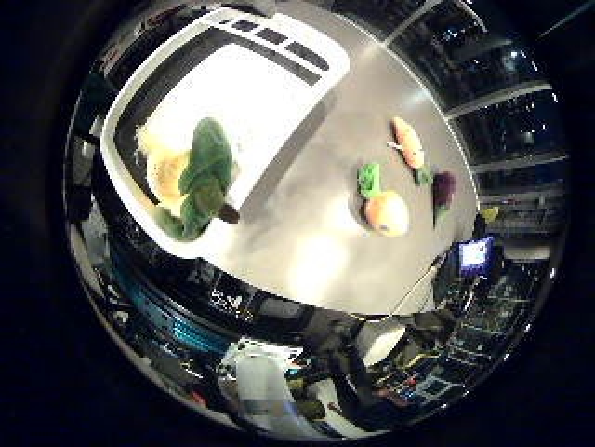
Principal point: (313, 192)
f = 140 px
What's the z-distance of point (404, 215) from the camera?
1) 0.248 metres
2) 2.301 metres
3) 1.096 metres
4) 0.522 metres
1)

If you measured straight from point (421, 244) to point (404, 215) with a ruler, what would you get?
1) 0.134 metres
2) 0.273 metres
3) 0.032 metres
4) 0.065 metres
2)

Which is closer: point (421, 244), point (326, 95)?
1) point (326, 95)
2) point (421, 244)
1)

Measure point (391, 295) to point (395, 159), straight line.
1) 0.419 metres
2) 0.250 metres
1)

